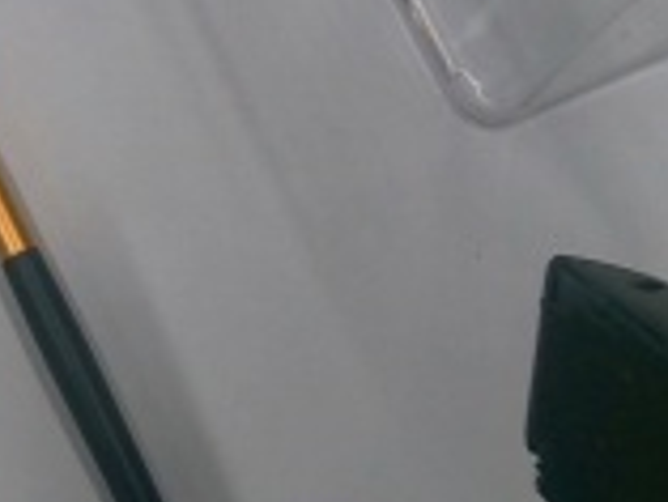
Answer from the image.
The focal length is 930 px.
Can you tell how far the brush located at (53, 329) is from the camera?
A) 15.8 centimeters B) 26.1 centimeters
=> A
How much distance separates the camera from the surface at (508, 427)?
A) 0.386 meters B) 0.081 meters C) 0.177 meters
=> C
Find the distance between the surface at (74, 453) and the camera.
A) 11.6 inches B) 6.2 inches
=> B
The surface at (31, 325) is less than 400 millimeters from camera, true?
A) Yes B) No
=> A
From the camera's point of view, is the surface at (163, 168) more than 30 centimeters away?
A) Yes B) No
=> B
